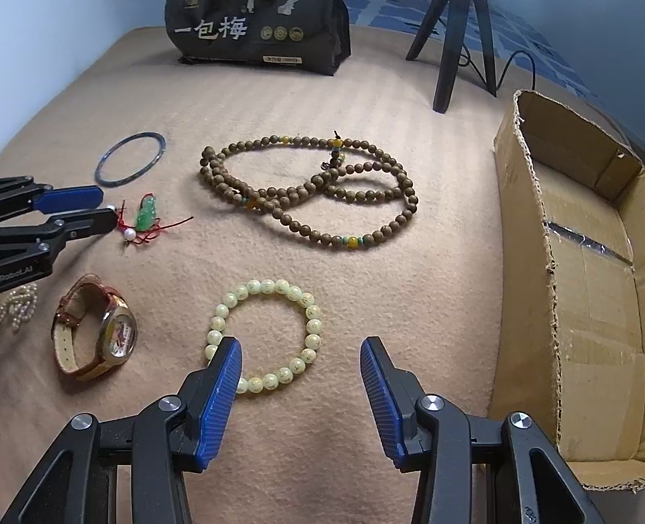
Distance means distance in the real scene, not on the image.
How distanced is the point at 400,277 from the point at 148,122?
275mm

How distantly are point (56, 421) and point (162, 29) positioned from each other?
650mm

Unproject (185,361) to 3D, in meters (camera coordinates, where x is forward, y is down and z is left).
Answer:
(0.142, 0.051, 0.070)

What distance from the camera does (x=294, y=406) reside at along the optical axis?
0.134 metres

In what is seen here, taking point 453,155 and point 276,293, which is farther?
point 453,155

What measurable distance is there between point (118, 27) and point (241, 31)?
1.326 feet

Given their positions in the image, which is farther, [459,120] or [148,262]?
[459,120]

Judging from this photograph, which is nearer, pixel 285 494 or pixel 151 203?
pixel 285 494

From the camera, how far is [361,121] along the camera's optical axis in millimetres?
244

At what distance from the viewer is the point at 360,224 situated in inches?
7.35

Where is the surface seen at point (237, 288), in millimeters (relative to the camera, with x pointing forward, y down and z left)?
(161, 14, 45)

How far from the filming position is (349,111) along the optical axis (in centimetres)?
25.2

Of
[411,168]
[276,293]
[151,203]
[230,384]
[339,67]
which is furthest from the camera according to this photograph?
[339,67]

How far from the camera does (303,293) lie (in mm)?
163

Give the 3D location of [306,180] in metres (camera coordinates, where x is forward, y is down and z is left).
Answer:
(0.206, -0.055, 0.010)

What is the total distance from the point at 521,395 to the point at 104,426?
0.146 meters

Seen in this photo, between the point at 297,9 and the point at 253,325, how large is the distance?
305mm

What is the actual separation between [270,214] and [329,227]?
0.036 m

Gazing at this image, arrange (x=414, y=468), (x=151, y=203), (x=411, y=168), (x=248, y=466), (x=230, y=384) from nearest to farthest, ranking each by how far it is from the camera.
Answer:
(x=414, y=468)
(x=230, y=384)
(x=248, y=466)
(x=151, y=203)
(x=411, y=168)

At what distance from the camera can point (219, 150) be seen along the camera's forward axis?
22.4 cm

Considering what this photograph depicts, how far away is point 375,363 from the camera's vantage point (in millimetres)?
99

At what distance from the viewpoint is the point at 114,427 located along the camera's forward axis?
6.0cm

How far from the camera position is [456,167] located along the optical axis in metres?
0.218
